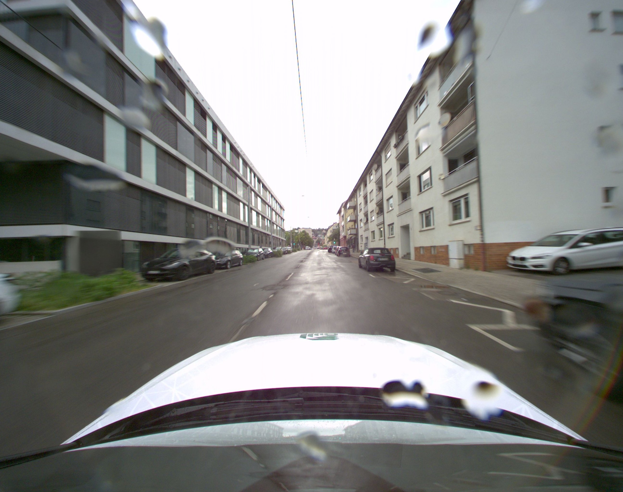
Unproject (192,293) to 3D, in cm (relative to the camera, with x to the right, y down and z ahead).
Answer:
(-420, 166, 797)

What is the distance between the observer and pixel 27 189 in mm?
11163

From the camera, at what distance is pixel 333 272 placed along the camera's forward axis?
13.4 m

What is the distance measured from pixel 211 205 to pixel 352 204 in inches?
1048

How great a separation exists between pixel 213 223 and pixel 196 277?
15550 millimetres

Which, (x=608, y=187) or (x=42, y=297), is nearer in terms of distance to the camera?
(x=42, y=297)

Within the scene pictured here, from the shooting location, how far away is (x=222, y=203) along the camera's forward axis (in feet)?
97.0

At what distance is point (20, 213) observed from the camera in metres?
11.1

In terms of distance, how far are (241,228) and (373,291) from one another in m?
32.0

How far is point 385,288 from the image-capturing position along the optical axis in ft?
26.7

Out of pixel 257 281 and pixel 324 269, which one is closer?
pixel 257 281

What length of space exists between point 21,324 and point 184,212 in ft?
57.5

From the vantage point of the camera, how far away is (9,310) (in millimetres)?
5220

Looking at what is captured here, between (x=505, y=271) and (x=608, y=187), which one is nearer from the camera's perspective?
(x=505, y=271)

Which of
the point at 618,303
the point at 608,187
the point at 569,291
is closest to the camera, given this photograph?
the point at 618,303

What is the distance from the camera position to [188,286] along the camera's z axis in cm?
953

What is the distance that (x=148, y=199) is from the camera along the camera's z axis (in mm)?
16584

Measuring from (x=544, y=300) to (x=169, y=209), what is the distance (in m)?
22.0

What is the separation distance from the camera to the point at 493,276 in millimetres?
10806

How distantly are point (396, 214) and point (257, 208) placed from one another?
3151cm

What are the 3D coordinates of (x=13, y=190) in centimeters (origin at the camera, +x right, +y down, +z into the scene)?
(-1452, -257, 1119)

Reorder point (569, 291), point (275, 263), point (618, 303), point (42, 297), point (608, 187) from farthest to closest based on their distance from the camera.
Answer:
point (275, 263), point (608, 187), point (42, 297), point (569, 291), point (618, 303)

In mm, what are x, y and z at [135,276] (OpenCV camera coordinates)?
(-7267, 1256, 9373)
